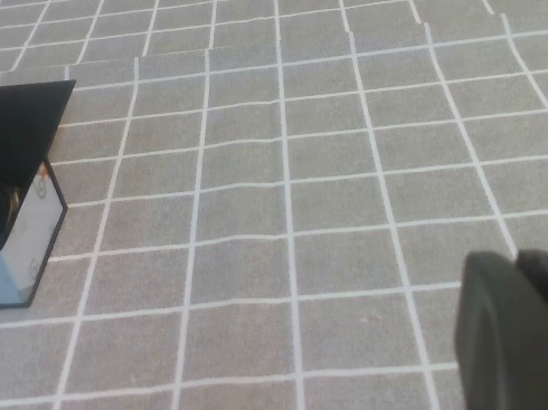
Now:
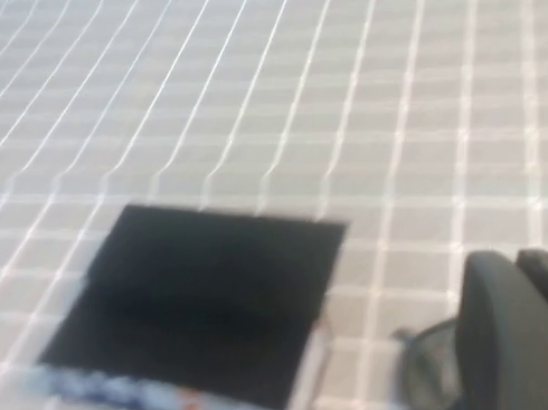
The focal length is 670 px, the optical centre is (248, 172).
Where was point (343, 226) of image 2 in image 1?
[73, 81]
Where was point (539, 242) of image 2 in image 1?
[282, 97]
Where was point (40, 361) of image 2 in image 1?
out of view
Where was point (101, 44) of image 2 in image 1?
out of view
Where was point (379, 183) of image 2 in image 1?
[127, 72]
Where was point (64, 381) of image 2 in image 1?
out of view
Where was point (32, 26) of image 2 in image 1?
out of view
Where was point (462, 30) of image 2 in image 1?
out of view
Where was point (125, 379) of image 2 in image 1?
out of view
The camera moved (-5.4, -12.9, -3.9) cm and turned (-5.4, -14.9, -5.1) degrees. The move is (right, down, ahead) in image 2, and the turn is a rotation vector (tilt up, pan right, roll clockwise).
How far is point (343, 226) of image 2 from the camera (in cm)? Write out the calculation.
Same point in image 1: (73, 81)
Lens distortion: small
Corrected for the turn = (73, 81) rotated by (5.4, 14.9, 5.1) degrees = (261, 12)
Shift in y = 12 - 226 = -214 px
Pixels from centre = 12 - 172 = -160 px
Depth = (focal length * move down - pixels from centre * move ahead) / shift = (670 * (-12.9) - (-160) * (-3.9)) / (-214) = (-8643 - 624) / (-214) = -9267 / (-214) = 43.3 cm
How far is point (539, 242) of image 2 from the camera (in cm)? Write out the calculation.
Same point in image 1: (282, 97)
Lens distortion: small
Corrected for the turn = (282, 97) rotated by (5.4, 14.9, 5.1) degrees = (475, 38)
Shift in y = 38 - 242 = -204 px
Pixels from centre = 38 - 172 = -134 px
Depth = (focal length * move down - pixels from centre * move ahead) / shift = (670 * (-12.9) - (-134) * (-3.9)) / (-204) = (-8643 - 522.6) / (-204) = -9165.6 / (-204) = 44.9 cm
